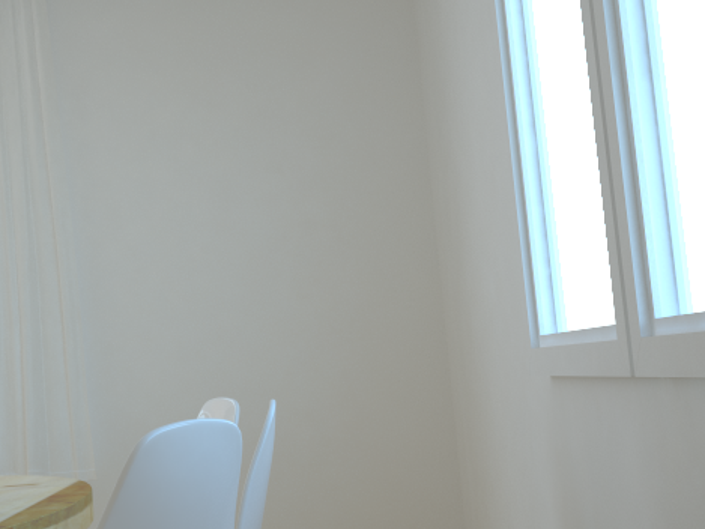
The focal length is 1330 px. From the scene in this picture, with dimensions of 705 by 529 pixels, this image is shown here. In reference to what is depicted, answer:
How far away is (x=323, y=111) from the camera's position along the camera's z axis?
5.16m

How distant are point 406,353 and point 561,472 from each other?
1.93 meters

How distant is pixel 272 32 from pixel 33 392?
5.48ft

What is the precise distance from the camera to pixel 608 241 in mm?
2381

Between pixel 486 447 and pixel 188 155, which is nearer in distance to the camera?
pixel 486 447

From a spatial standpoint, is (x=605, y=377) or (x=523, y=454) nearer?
(x=605, y=377)

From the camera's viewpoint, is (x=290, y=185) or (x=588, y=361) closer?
(x=588, y=361)

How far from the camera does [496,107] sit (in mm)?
3616

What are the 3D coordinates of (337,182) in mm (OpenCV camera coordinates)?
(-60, -316, 5146)

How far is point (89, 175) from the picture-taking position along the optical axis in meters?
5.10

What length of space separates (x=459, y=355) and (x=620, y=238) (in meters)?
2.53

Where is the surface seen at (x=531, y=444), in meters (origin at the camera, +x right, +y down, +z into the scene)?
(0.46, 0.47, 3.56)

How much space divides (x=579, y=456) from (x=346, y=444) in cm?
215

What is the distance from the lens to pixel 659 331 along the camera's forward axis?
2.18 m

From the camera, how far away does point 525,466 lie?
3675 millimetres

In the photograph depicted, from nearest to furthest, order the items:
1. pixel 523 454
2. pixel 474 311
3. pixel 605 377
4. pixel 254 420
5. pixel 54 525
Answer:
pixel 54 525 → pixel 605 377 → pixel 523 454 → pixel 474 311 → pixel 254 420

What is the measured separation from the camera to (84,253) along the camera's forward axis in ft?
16.6

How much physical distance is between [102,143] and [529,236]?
7.93 ft

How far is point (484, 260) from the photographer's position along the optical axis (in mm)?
4047

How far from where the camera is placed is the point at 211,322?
5.08 metres

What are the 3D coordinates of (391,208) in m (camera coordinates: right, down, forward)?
(0.15, -0.22, 5.15)

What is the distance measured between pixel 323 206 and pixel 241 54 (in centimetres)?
68

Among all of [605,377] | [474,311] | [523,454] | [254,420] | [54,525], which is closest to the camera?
[54,525]
